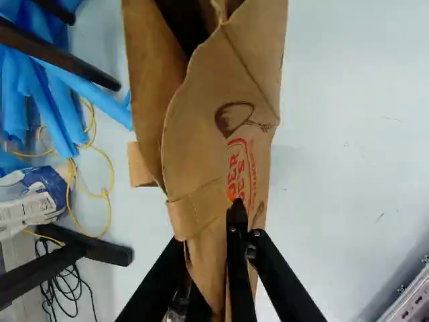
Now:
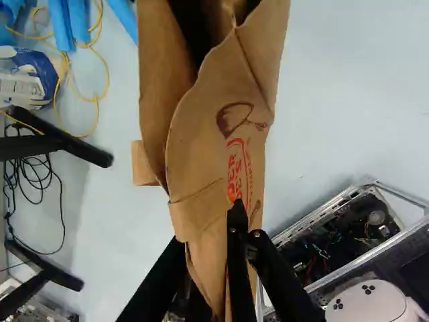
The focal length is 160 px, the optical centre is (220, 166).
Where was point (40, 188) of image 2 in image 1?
[73, 299]
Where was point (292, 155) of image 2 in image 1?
[354, 189]
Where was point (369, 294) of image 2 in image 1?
out of view
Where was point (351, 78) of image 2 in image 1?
[390, 64]
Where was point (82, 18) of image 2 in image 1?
[77, 122]
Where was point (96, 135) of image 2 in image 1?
[113, 231]
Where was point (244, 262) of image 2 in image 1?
on the gripper
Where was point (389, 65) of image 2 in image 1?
out of view
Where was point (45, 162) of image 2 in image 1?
[73, 271]
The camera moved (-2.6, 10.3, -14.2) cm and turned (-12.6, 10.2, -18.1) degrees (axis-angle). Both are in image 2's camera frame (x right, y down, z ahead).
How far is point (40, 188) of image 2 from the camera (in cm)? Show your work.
Match in image 1: (73, 299)
Lens distortion: too large to triangulate
Depth ≈ 85.2 cm
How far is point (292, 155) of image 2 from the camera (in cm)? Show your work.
Match in image 1: (354, 189)
Lens distortion: small
Without the rotation = (354, 189) rotated by (12.6, -10.2, 18.1) degrees = (302, 184)
Shift in y = 184 - 155 = 29 px
Pixels from centre = 184 - 166 = 18 px
Depth = (focal length × move down - pixels from centre × move ahead) / shift = (160 × 10.3 - 18 × (-14.2)) / 29 = (1648 - (-255.6)) / 29 = 1903.6 / 29 = 65.6 cm
